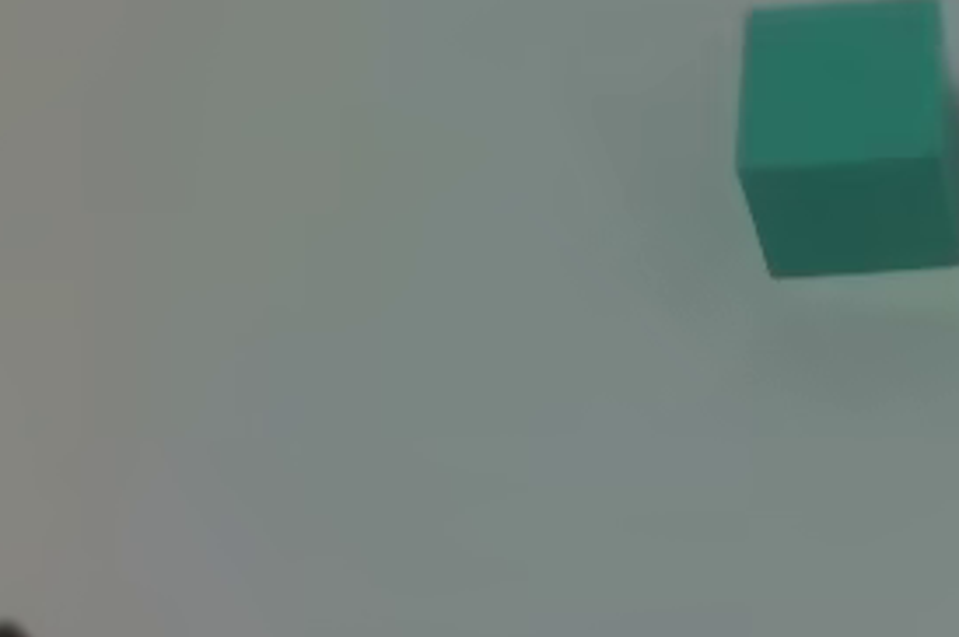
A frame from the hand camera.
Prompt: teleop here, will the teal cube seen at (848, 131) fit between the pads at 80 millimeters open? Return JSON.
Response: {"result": true}

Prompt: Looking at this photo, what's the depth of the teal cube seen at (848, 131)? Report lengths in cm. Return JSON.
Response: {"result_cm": 40.3}

